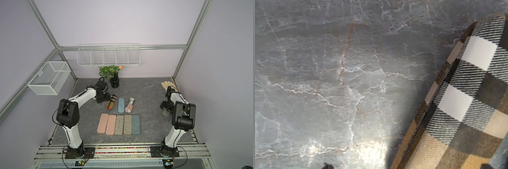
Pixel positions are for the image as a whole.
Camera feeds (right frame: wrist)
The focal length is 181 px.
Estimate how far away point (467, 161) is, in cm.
12.4
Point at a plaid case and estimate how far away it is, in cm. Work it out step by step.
Pixel: (472, 115)
Edge pixels: (424, 99), (501, 143)
Apparent size = √((501 − 424)² + (143 − 99)²) = 89 px
Real size ≈ 6.1 cm
Distance = focal length × real size ÷ apparent size = 181 × 6.1 ÷ 89 = 12.4 cm
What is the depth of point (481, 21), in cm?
11.5
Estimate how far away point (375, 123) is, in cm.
14.7
